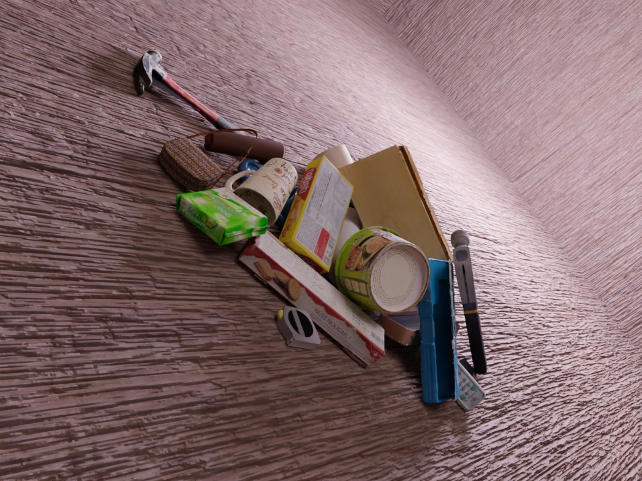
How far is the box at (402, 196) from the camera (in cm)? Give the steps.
Edges: (394, 145), (441, 260)
True span across the line of sight ≈ 23.9 cm
Apparent span = √((441 - 394)² + (260 - 145)²) = 124 px
Focal length ≈ 620 px
Distance = focal length · true span / apparent span = 620 · 23.9 / 124 = 119.5 cm
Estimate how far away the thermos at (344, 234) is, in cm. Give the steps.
Edges: (356, 211), (332, 284)
True span across the line of sight ≈ 14.5 cm
Apparent span = √((356 - 332)² + (284 - 211)²) = 77 px
Distance = focal length · true span / apparent span = 620 · 14.5 / 77 = 116.8 cm
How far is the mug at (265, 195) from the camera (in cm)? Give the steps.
Edges: (229, 178), (277, 219)
True span across the line of sight ≈ 10.5 cm
Apparent span = √((277 - 229)² + (219 - 178)²) = 63 px
Distance = focal length · true span / apparent span = 620 · 10.5 / 63 = 103.3 cm
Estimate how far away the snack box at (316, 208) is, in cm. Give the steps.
Edges: (331, 163), (303, 259)
True span across the line of sight ≈ 17.1 cm
Apparent span = √((331 - 303)² + (259 - 163)²) = 100 px
Distance = focal length · true span / apparent span = 620 · 17.1 / 100 = 106.0 cm
